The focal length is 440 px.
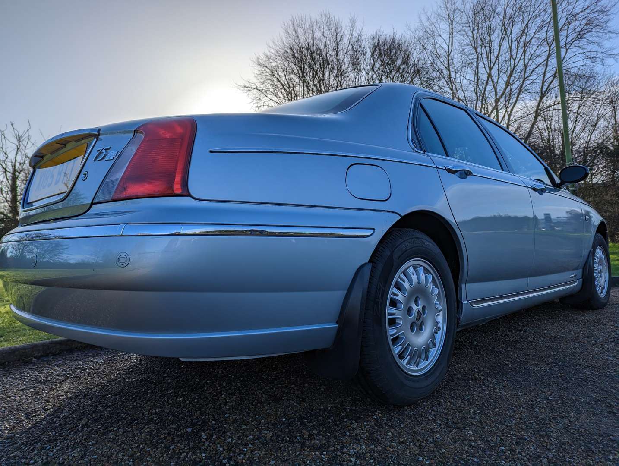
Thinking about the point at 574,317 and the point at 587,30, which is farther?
the point at 587,30

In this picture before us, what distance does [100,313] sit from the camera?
1523 mm

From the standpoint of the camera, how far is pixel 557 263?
341cm

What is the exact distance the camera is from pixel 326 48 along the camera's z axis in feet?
65.7

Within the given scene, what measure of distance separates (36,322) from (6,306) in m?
4.02

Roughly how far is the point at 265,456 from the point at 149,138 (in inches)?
48.9

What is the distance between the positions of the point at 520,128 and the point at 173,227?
21.0 metres

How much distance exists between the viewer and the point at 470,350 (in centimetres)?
295

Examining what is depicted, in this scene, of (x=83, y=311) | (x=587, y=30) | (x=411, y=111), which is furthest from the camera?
(x=587, y=30)

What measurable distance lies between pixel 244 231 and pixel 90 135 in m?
0.84

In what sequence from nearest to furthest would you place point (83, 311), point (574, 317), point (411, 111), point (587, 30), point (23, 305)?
1. point (83, 311)
2. point (23, 305)
3. point (411, 111)
4. point (574, 317)
5. point (587, 30)

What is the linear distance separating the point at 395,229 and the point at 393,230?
0.02 metres

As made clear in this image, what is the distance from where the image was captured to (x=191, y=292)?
144cm

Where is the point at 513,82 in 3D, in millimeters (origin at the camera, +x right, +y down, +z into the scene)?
(9010, -6646, 19312)

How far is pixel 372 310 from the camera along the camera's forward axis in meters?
1.81

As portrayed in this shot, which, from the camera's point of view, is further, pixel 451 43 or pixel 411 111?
pixel 451 43

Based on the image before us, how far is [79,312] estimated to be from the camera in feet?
5.24

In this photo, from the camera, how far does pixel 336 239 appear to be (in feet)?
5.55

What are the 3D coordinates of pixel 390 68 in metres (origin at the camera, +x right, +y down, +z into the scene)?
(3.62, -7.41, 19.67)

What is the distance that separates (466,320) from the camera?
2.44 meters

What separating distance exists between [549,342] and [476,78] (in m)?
18.9

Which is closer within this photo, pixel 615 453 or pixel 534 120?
pixel 615 453

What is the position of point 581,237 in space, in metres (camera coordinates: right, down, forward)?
(2.38, 0.04, 3.83)
